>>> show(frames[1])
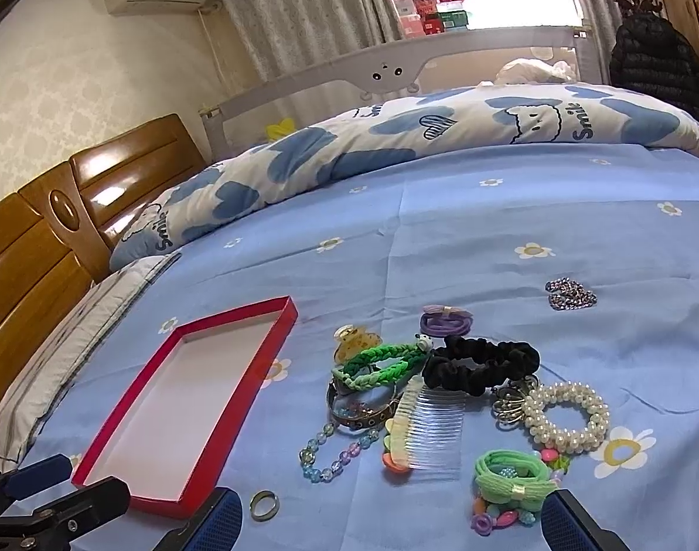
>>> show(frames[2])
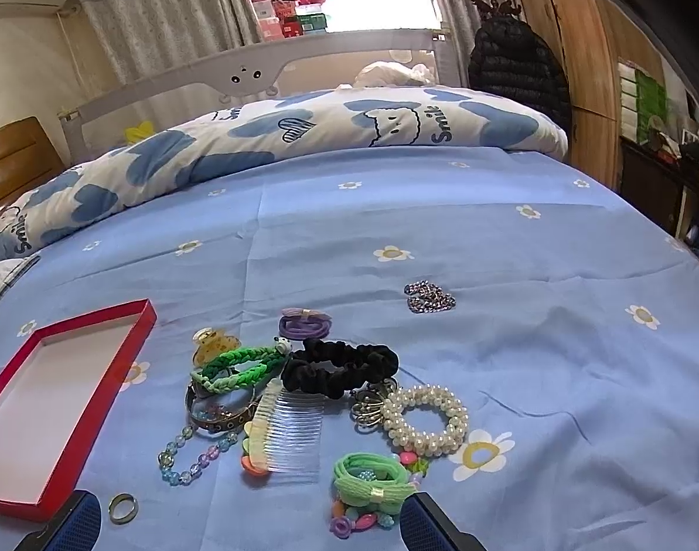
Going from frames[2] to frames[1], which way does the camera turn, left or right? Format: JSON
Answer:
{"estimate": "left"}
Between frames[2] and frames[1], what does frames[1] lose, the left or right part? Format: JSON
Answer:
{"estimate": "right"}
